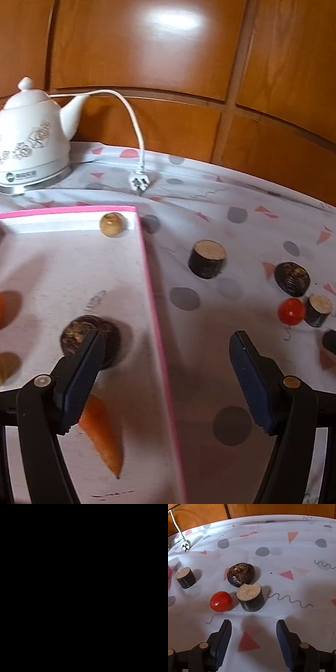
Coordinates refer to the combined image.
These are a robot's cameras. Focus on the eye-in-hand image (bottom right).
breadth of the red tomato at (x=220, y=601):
32 millimetres.
